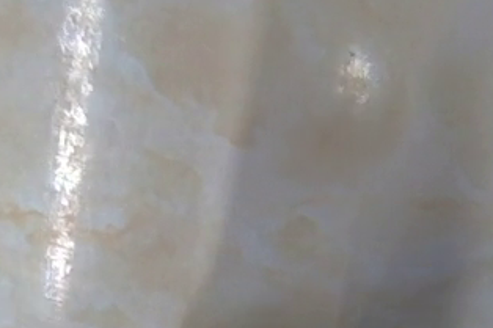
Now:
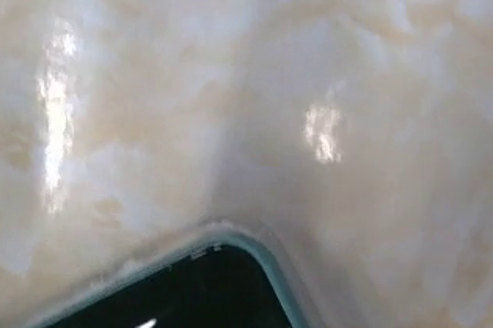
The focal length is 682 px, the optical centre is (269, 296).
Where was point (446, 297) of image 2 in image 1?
out of view
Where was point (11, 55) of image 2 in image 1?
[158, 288]
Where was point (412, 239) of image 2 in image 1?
out of view
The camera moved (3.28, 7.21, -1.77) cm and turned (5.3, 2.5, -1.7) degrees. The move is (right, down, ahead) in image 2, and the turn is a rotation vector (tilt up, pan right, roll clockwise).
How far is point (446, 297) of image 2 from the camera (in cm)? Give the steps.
Match in image 1: out of view, so can't triangulate
Depth by eye: about 16.3 cm
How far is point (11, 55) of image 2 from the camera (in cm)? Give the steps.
Match in image 1: (158, 288)
Lens distortion: small
Without the rotation = (158, 288) rotated by (-5.3, -2.5, 1.7) degrees = (126, 348)
Disparity in y = 348 - 55 = 293 px
Pixels from centre = 348 - 296 = 52 px
Depth = (focal length * move down - pixels from centre * move ahead) / disparity = (682 * 7.21 - 52 * (-1.77)) / 293 = (4917.22 - (-92.04)) / 293 = 5009.26 / 293 = 17.1 cm
